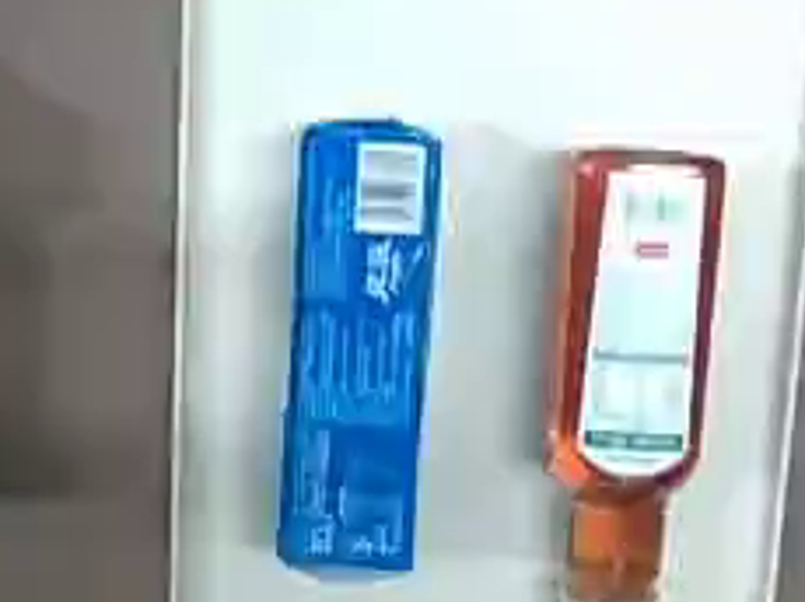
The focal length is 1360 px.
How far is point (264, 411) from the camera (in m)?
0.584
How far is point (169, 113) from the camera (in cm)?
56.1
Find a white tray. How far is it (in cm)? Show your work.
Position in the image: (537, 12)
Edges: (180, 279), (802, 310)
Apparent span = sqrt((802 - 180)^2 + (310 - 279)^2) = 623 px
True span: about 26.5 cm
Depth = focal length * true span / apparent span = 1360 * 26.5 / 623 = 57.8 cm
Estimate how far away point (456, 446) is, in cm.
58.9
